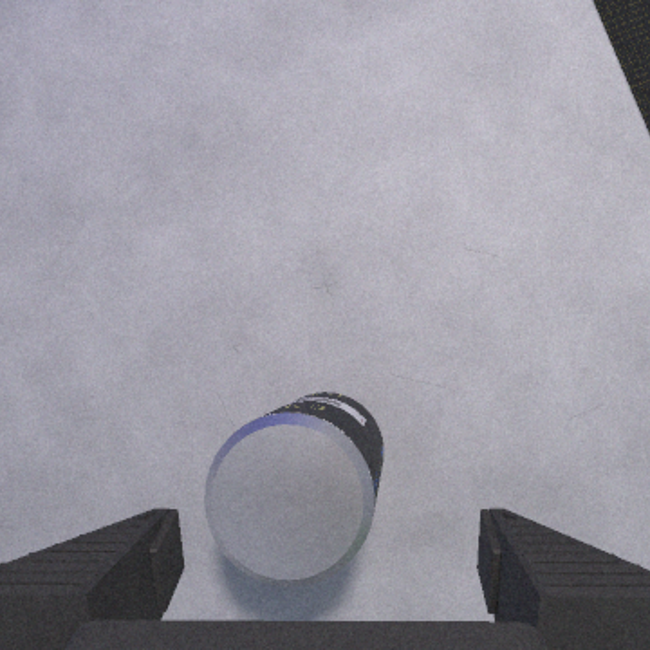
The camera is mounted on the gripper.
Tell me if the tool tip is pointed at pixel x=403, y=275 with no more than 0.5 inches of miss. no
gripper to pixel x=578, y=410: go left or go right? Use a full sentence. For alignment with pixel x=578, y=410, the direction of travel is right.
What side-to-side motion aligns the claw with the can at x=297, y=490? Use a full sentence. Seen from the wrist camera, the can at x=297, y=490 is offset from the fingertips by 1.7 centimetres to the left.
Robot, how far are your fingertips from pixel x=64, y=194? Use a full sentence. From the end effector fingertips to pixel x=64, y=194 it is 30.7 centimetres.
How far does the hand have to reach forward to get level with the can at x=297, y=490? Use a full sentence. The gripper's remaining advance to be level with the can at x=297, y=490 is 7.3 centimetres.
